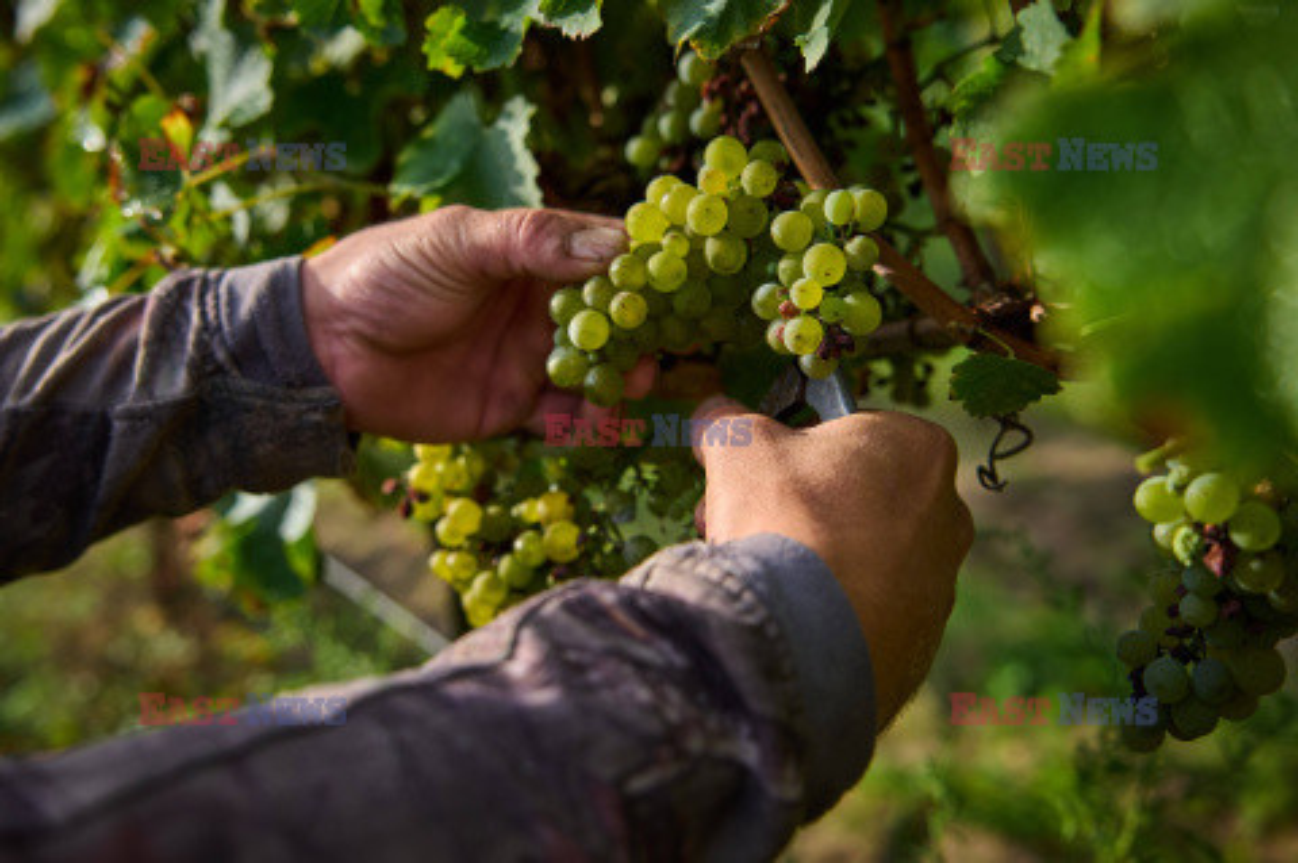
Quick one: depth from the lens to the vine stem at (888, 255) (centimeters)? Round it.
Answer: 57 centimeters.
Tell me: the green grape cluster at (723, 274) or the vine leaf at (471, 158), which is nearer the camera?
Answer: The green grape cluster.
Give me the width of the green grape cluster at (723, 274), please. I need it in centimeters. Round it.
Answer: 9 centimeters.
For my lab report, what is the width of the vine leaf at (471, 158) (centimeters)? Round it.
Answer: 6 centimeters.
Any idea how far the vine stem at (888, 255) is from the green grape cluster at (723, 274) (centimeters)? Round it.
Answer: 6 centimeters.
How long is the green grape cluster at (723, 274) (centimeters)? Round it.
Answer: 12 centimeters.
